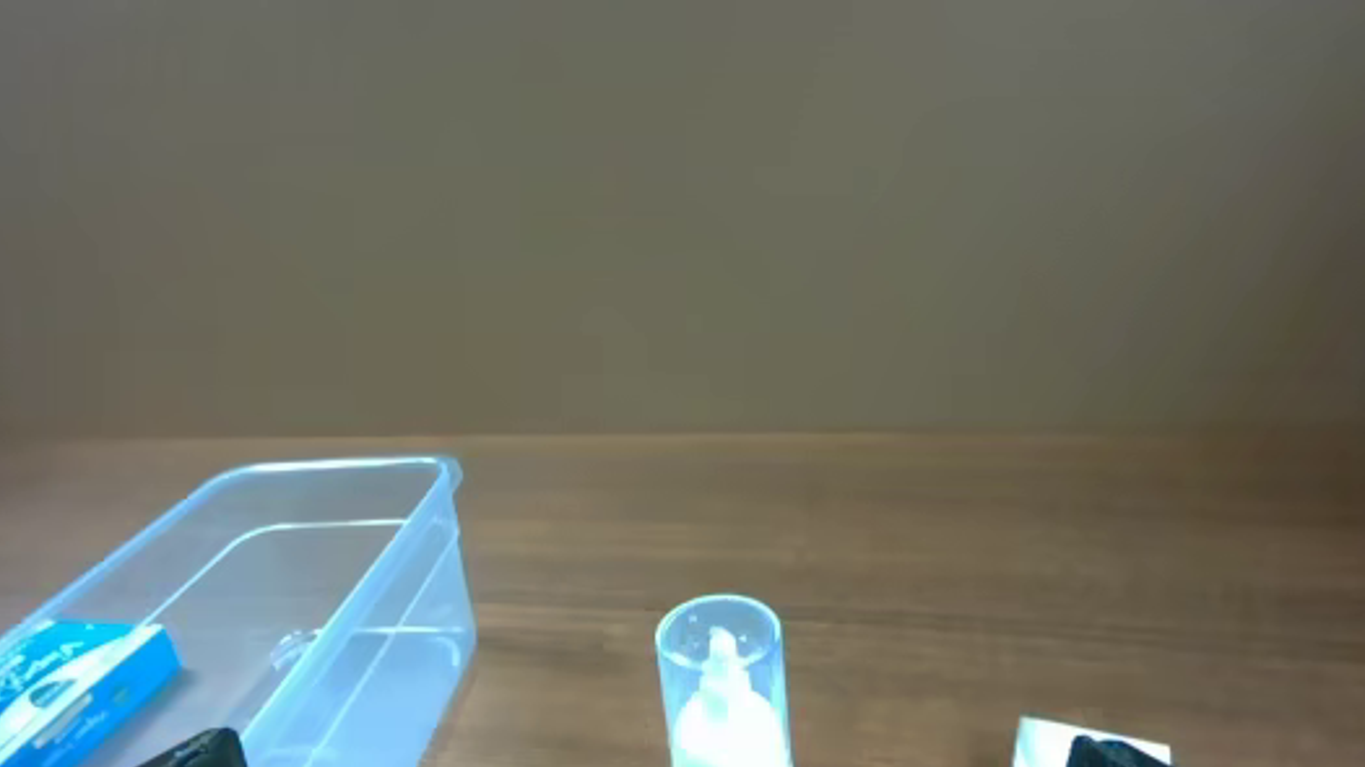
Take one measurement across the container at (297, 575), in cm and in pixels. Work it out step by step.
True size: about 16.0 cm
Edge pixels: (92, 569), (429, 738)
Size in pixels = sqrt((429 - 92)^2 + (738 - 569)^2) = 377 px
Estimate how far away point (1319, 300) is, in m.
0.501
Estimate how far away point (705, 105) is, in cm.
52.3
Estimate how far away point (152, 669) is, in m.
0.410
